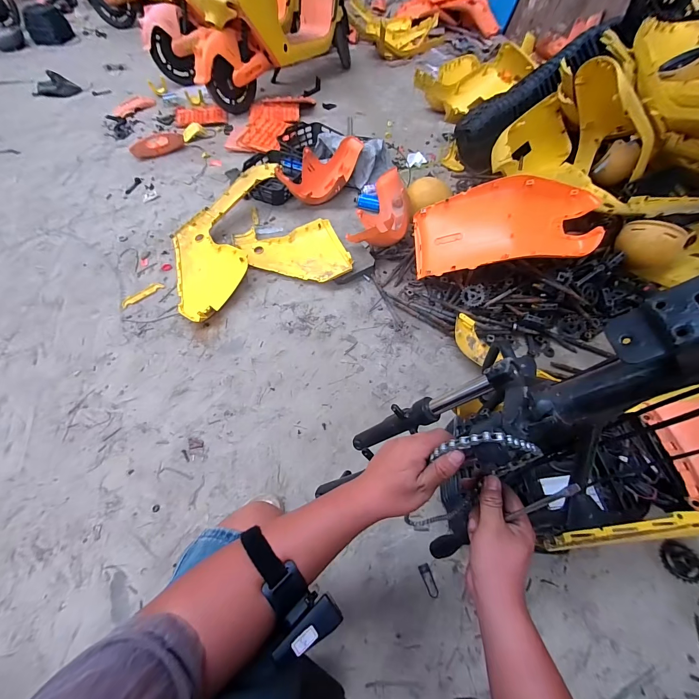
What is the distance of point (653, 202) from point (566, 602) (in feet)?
4.62

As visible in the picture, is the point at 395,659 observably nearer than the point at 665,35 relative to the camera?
Yes

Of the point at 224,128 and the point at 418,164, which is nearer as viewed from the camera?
the point at 418,164

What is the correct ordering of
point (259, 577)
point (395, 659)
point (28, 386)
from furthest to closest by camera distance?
1. point (28, 386)
2. point (395, 659)
3. point (259, 577)

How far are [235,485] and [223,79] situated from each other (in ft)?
8.35

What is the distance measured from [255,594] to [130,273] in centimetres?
148.5

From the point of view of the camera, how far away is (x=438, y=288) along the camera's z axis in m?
1.28

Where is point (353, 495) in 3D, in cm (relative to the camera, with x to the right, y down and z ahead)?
(0.5, 16.6, 35.7)

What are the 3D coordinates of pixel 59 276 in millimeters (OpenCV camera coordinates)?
(-1281, -324, 1390)

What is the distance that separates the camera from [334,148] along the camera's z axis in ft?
5.48

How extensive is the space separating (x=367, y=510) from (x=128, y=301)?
1.35 meters

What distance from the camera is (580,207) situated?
1.20 m

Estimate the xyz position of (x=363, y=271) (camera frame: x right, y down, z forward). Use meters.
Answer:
(0.057, -0.328, 1.317)

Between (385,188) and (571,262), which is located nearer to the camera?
(571,262)

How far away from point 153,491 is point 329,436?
0.51 m

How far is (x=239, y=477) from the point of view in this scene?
89.9cm

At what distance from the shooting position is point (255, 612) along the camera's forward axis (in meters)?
0.29

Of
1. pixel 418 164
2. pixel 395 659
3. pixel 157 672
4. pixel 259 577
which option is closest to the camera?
pixel 157 672

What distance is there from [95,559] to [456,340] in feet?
3.96

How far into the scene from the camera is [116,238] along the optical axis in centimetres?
150.0

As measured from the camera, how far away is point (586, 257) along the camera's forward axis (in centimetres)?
119.4

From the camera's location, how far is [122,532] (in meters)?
0.83

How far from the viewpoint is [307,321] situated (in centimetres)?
121.5
